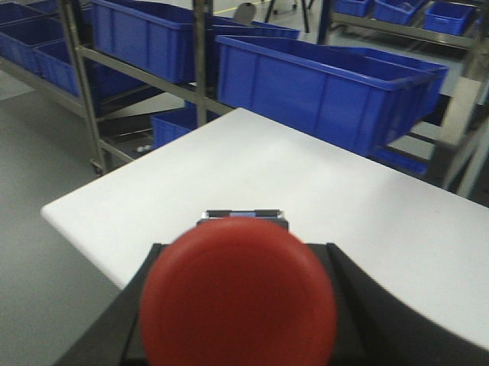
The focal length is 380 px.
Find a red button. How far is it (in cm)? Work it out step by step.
Location: (238, 293)
Endpoints: (143, 291), (332, 291)
Span in pixels = 332 - 143 = 189 px
Real span ~ 3.8 cm
Distance = focal length * real span / span in pixels = 380 * 3.8 / 189 = 7.6 cm
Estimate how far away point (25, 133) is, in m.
2.222
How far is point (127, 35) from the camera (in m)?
1.199
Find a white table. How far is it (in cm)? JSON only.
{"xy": [321, 191], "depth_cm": 64.7}
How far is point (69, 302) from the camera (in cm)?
130.0
